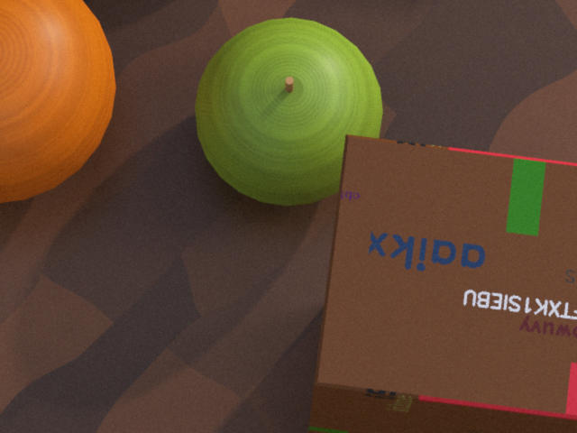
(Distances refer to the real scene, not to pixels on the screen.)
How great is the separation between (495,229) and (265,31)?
215mm

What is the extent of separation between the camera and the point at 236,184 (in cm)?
79.5

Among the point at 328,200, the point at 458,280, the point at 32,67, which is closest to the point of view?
the point at 458,280

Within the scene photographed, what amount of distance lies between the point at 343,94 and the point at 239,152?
0.038 m

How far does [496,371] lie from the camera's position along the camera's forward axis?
0.585 meters

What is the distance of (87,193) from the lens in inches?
32.58

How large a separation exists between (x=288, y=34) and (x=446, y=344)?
22.2 centimetres

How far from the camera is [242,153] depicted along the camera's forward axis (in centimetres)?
78.2

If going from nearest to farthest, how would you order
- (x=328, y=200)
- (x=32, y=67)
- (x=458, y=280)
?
(x=458, y=280) → (x=32, y=67) → (x=328, y=200)

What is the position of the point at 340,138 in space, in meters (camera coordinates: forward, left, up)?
(0.781, -0.016, 0.025)

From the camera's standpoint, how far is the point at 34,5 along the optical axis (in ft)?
2.534

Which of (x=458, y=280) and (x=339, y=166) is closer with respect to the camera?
(x=458, y=280)

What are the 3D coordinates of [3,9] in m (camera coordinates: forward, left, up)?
(0.768, 0.089, 0.065)

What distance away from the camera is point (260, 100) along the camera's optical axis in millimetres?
778

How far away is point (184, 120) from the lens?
0.833 m

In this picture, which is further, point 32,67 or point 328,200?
point 328,200

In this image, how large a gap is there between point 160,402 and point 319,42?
131mm

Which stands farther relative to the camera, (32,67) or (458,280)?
(32,67)

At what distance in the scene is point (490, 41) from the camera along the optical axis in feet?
2.755

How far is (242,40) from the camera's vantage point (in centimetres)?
79.1

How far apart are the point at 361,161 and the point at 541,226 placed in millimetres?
46

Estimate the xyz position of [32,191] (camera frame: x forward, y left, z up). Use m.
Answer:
(0.789, 0.082, 0.008)

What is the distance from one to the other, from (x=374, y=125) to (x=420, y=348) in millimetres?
215
